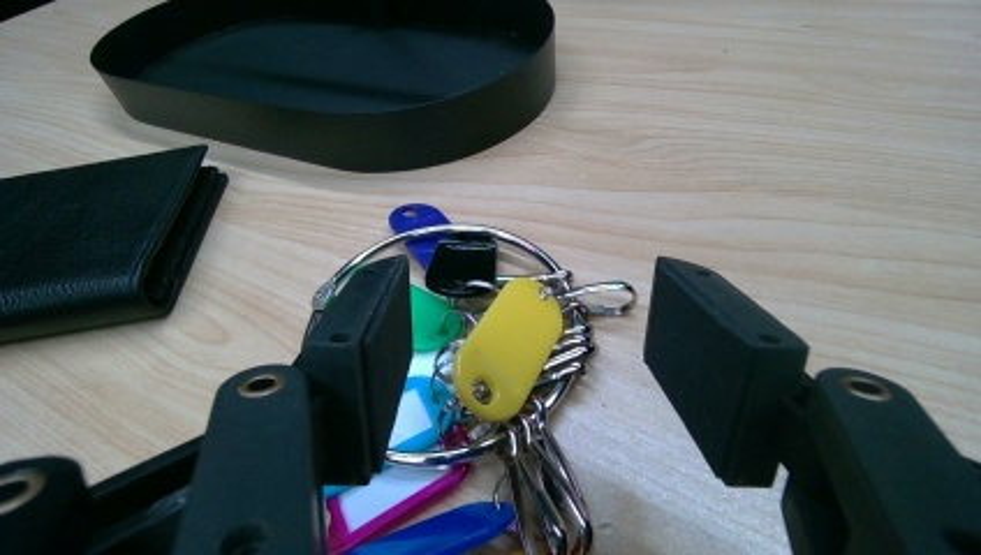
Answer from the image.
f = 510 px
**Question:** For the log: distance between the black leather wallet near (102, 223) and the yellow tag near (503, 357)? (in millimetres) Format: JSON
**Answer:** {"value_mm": 176}

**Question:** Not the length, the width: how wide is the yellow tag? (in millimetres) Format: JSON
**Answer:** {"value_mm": 21}

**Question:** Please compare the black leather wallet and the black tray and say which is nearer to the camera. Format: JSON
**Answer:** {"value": "black leather wallet"}

